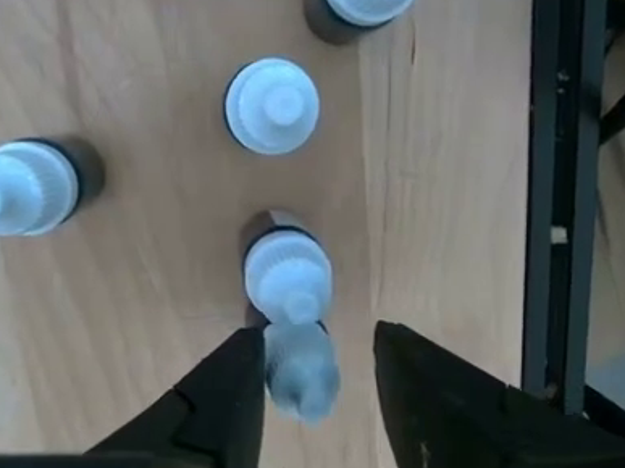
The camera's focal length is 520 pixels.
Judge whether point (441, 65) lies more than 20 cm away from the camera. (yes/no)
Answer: no
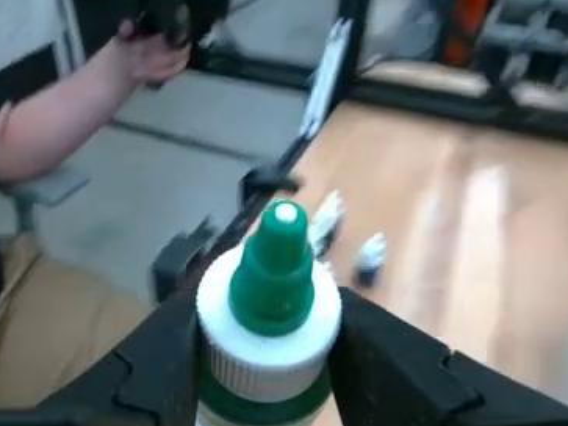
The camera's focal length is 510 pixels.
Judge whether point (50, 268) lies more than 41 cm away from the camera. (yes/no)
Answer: yes
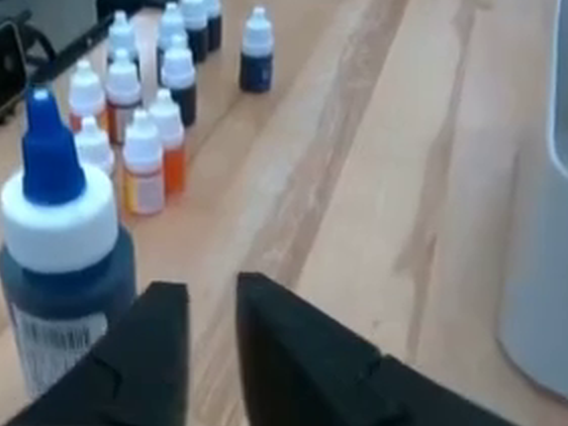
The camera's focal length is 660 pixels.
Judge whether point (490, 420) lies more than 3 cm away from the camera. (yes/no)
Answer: yes
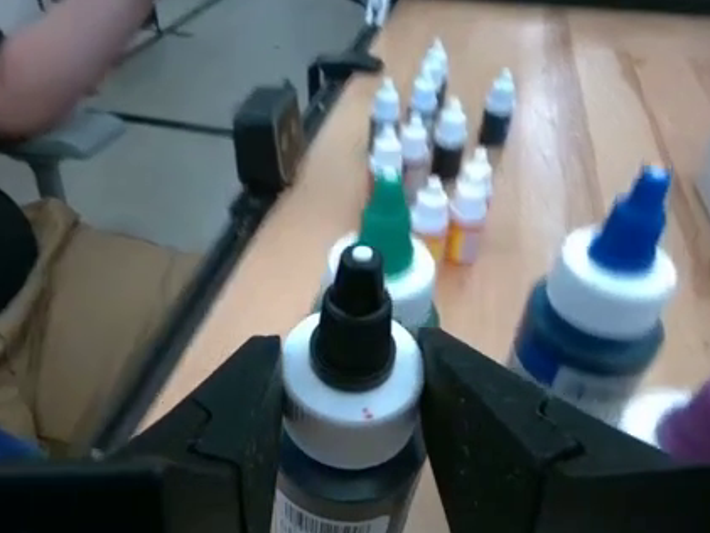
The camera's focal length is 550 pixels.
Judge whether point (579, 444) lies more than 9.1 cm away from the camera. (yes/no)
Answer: no
